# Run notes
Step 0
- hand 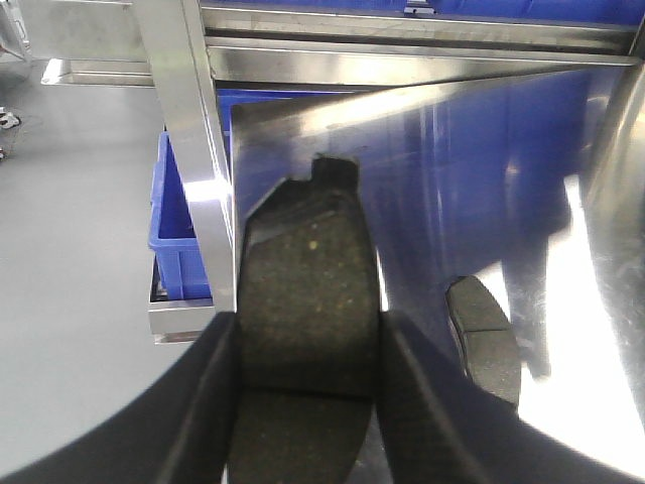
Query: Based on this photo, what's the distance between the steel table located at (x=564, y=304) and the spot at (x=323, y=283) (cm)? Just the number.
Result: 32.4
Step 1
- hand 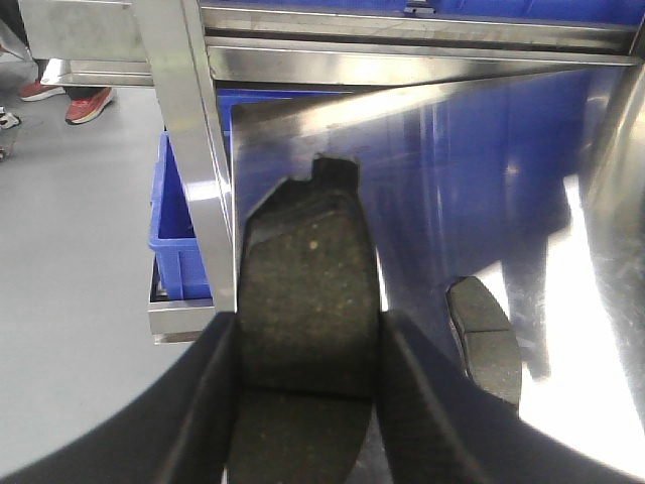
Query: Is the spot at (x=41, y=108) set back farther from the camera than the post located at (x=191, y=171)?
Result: Yes
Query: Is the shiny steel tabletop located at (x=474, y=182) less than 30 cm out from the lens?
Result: No
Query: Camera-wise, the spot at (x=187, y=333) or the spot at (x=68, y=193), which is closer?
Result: spot at (x=187, y=333)
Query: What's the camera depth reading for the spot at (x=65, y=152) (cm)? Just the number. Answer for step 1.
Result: 203.7
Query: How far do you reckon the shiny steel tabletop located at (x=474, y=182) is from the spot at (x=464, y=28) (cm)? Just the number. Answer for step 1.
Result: 26.0
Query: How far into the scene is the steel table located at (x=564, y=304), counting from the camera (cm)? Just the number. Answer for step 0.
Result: 37.0
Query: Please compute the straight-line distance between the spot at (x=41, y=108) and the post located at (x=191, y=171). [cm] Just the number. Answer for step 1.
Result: 202.4
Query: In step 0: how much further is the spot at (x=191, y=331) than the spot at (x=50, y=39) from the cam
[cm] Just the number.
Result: 47.7
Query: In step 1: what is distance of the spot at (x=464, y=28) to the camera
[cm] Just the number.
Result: 63.4
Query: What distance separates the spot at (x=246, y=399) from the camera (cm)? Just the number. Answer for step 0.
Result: 11.1
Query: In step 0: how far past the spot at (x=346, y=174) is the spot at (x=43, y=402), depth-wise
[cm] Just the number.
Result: 113.4
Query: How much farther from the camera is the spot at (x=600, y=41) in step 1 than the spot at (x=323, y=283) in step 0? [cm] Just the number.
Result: 57.2
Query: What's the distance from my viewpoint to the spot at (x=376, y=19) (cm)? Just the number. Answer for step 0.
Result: 59.6
